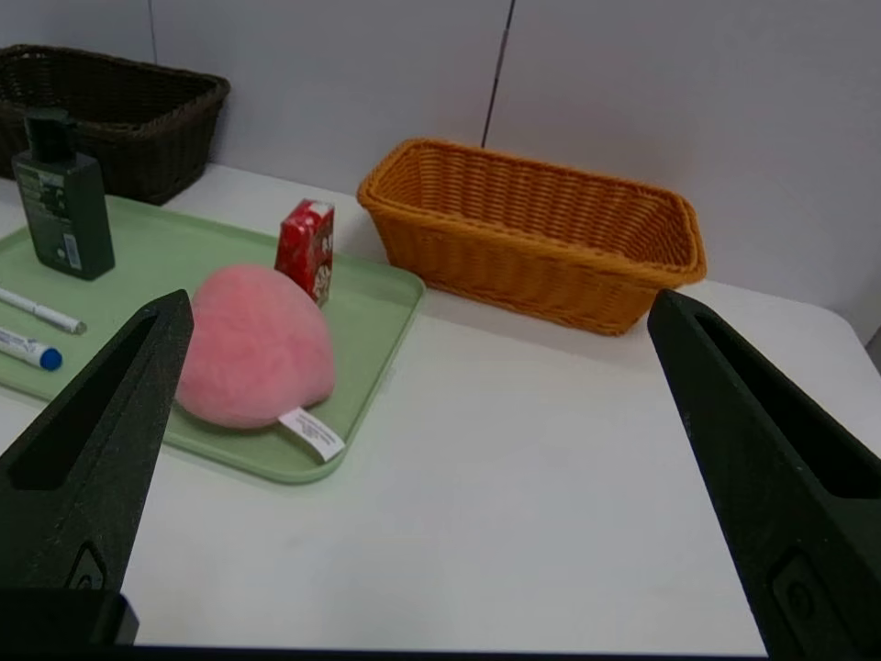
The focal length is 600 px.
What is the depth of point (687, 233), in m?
0.510
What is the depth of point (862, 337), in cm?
61.6
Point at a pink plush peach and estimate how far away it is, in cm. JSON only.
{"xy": [258, 365], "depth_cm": 35.3}
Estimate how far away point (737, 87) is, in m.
0.532
